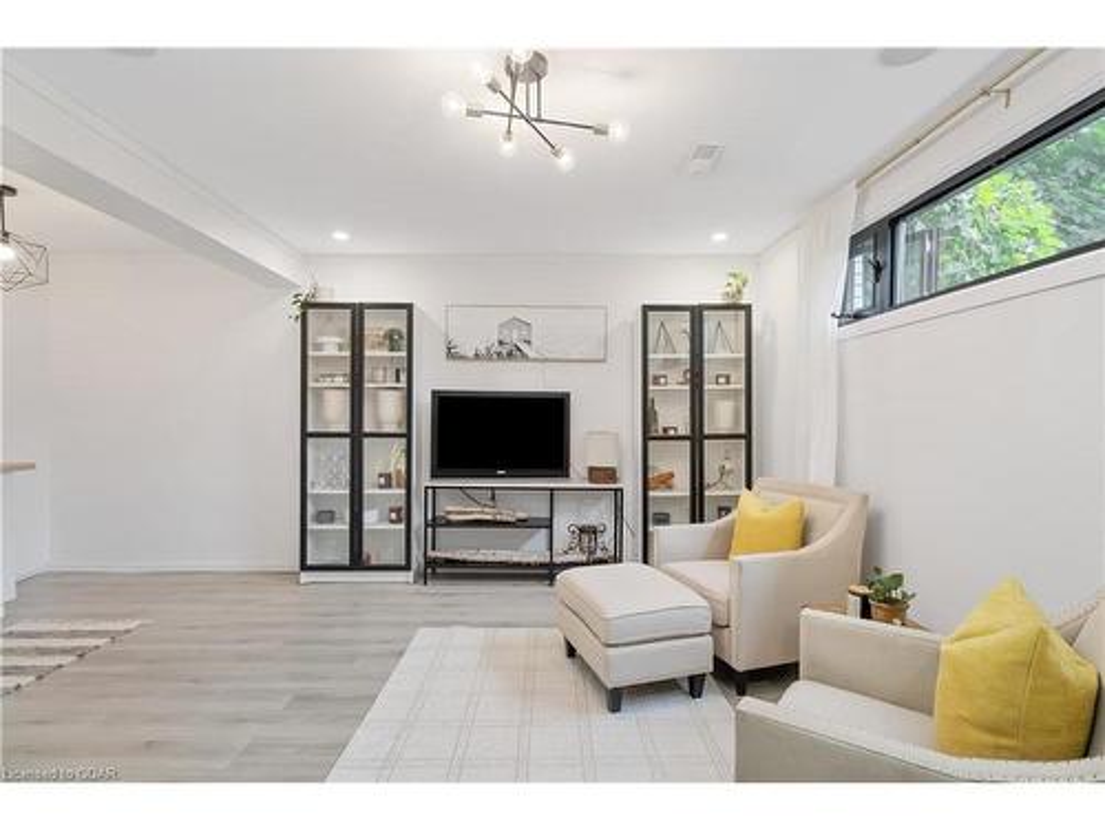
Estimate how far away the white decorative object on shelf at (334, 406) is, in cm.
448.8
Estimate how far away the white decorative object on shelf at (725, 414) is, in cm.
456.2
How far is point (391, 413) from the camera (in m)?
4.54
